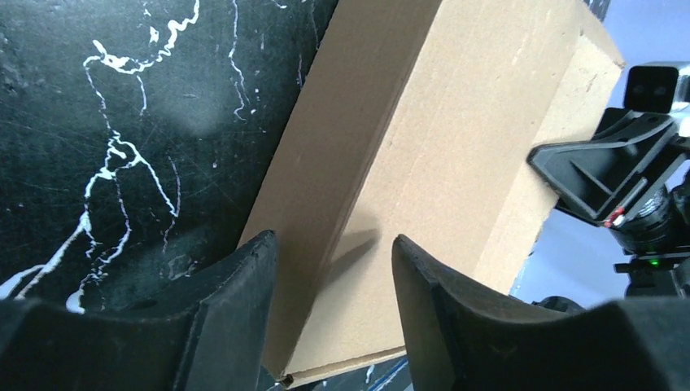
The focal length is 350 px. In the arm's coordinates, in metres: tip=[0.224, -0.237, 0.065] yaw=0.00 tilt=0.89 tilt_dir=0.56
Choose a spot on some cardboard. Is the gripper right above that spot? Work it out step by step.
Cardboard: at (453, 81)
Spot straight below the gripper: (333, 240)
Gap right in the image ≈ 0.065 m
Gap up in the image ≈ 0.060 m
Image right, in the arm's axes = (cos(yaw), sin(yaw)) = (cos(0.00), sin(0.00)) = (1.000, 0.000)
Image up, in the arm's axes = (-sin(yaw), cos(yaw)) = (0.000, 1.000)
Move = gap right × image right + gap up × image up = 0.065 × (1.000, 0.000) + 0.060 × (0.000, 1.000) = (0.065, 0.060) m
New position = tip + move = (0.224, -0.237) + (0.065, 0.060) = (0.289, -0.177) m
Distance to move = √(0.065² + 0.060²) = 0.088 m
Lined up (within 0.02 m)? 0.088 ≥ 0.02, so no
